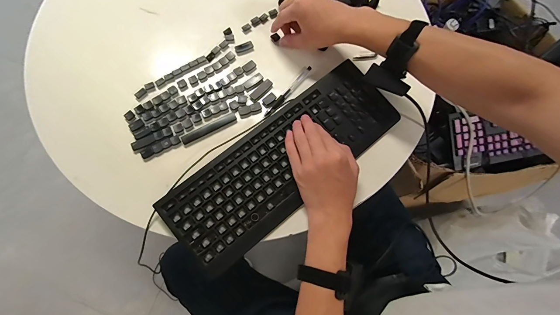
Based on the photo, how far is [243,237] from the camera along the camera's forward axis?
1.395ft

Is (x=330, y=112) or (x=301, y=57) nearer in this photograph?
(x=330, y=112)

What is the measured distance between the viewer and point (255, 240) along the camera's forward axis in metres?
0.43

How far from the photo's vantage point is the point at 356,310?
48.3 centimetres

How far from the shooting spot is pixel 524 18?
3.027ft

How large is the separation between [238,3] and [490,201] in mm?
1068

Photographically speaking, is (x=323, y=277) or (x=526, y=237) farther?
(x=526, y=237)

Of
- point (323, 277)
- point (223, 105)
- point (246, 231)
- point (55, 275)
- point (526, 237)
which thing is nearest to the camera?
point (323, 277)

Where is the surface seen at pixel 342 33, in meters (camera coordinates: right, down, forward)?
(0.098, -0.198, 0.458)

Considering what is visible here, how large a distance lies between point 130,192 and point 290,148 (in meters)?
0.27

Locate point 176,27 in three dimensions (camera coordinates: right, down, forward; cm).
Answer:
(-20.7, -26.0, 55.3)

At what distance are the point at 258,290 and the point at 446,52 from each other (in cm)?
51.1

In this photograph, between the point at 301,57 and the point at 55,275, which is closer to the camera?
the point at 301,57

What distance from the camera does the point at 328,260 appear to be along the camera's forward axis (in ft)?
1.29

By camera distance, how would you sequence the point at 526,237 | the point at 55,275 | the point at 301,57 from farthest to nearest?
the point at 55,275, the point at 526,237, the point at 301,57

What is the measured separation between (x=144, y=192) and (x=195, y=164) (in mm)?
92

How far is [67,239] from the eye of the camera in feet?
3.42

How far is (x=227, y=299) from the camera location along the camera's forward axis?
52.4 cm

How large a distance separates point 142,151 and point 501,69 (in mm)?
515

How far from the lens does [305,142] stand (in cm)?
43.1

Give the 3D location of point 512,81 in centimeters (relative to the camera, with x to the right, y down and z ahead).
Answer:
(27.6, -9.1, 35.5)

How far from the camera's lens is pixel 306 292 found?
1.240 ft

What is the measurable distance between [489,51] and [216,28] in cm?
44.6
